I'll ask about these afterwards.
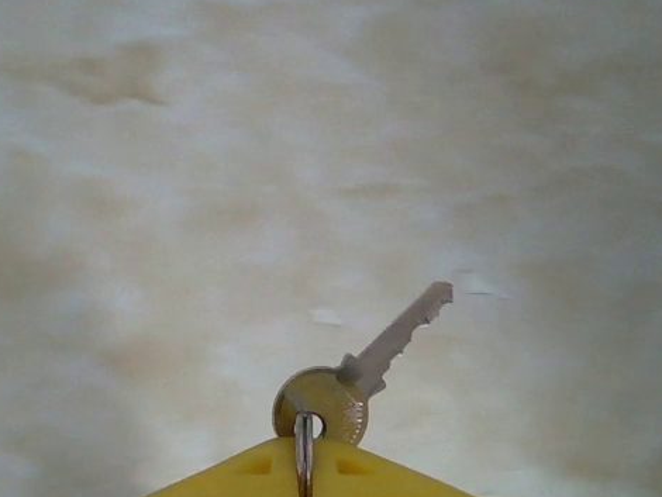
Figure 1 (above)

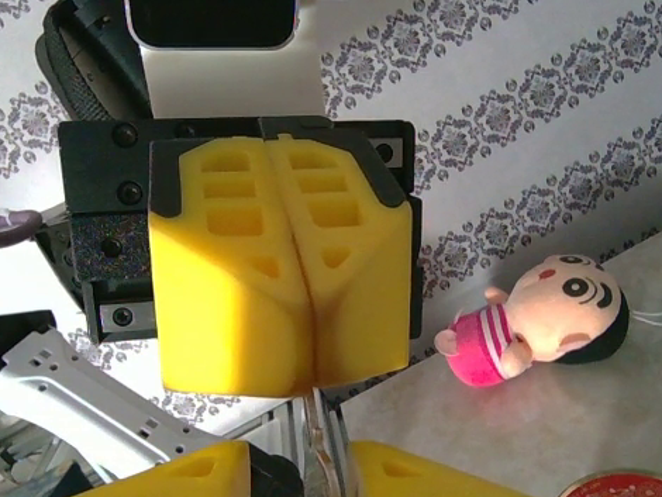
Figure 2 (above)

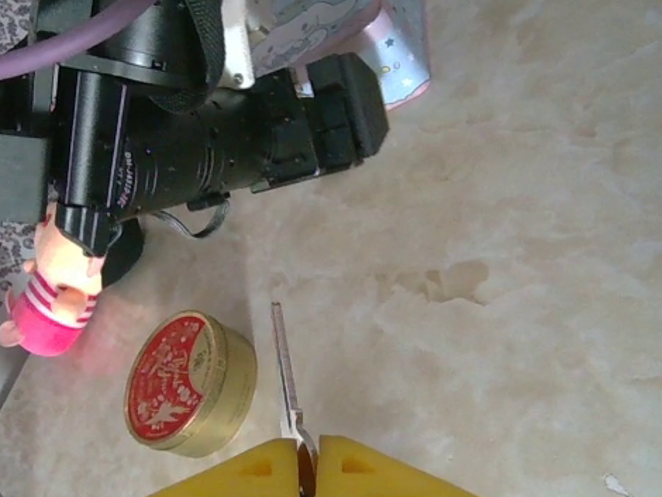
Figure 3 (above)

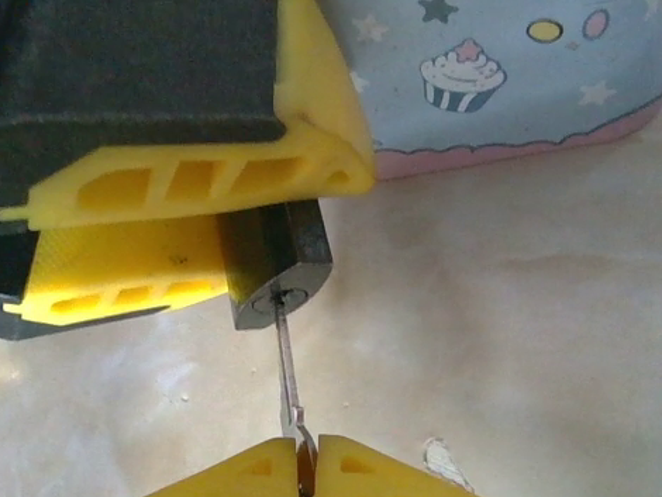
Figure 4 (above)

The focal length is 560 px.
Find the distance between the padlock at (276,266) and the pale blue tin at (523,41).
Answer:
6.3 cm.
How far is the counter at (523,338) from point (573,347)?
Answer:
0.9 cm.
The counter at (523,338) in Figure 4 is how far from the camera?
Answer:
11.4 cm.
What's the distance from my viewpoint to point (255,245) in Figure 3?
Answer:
45.6 cm.
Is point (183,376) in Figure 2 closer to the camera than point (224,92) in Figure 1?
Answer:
Yes.
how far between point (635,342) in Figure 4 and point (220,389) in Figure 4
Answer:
9.6 cm.
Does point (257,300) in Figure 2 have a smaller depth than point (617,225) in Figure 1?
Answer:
Yes.
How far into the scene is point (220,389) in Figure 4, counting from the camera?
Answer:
14.4 cm.
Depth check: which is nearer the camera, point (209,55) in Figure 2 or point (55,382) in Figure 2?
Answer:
Point (209,55) in Figure 2.
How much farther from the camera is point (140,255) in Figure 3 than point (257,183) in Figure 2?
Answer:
45.0 cm.
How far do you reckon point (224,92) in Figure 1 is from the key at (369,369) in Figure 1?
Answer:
11.6 cm.
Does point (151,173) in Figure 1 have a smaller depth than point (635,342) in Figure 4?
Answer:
No.
